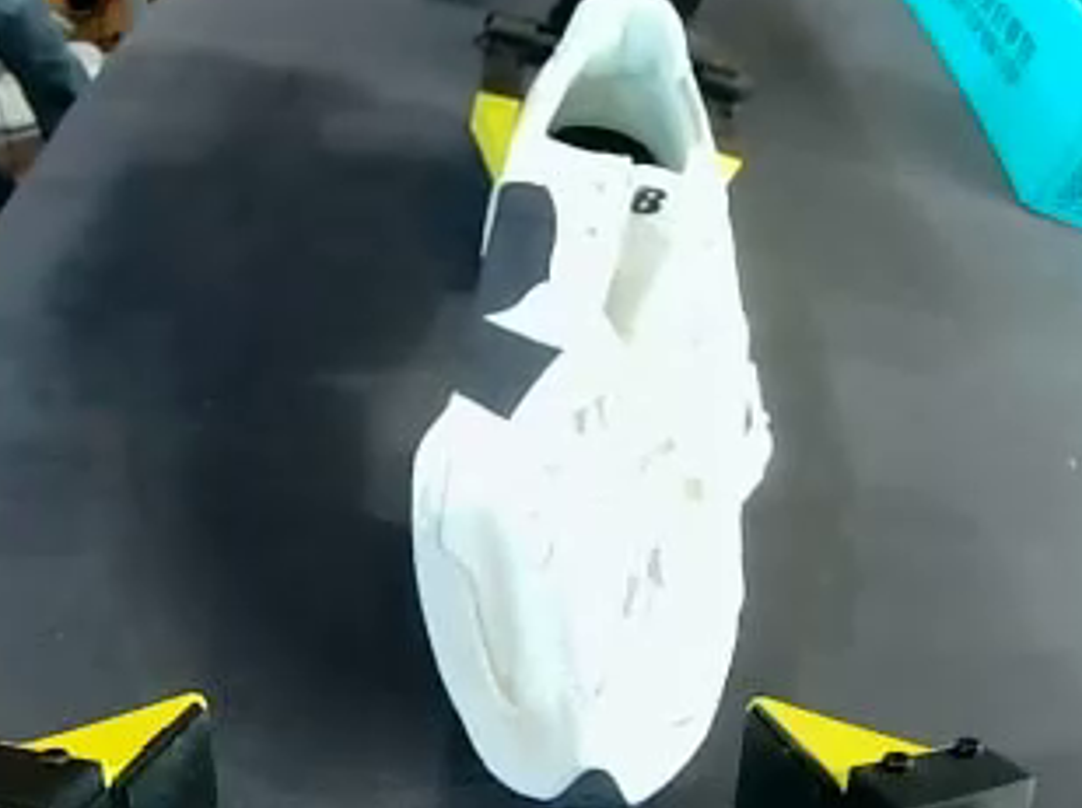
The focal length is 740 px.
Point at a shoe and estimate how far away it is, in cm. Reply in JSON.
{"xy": [593, 456], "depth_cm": 20.0}
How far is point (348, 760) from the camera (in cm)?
23.5
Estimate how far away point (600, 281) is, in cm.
21.5
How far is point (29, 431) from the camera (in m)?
0.29
